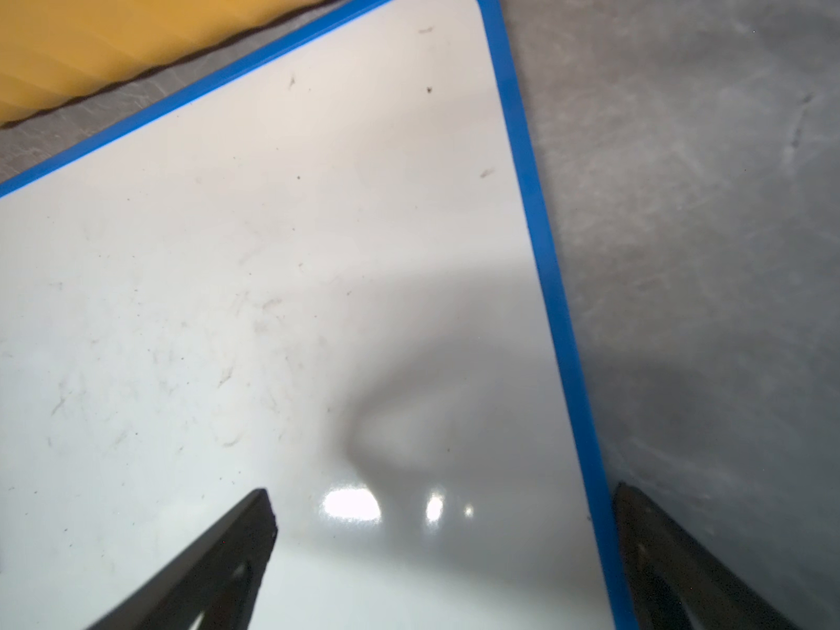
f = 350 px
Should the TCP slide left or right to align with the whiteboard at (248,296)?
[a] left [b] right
a
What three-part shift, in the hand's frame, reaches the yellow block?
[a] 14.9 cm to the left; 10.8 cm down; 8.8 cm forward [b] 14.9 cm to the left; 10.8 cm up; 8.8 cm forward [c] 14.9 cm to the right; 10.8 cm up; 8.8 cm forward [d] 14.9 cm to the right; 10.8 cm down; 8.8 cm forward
b
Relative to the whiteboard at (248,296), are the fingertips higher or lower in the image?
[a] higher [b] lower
b
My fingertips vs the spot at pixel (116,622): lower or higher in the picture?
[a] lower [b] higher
b
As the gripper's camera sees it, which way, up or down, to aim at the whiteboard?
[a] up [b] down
a
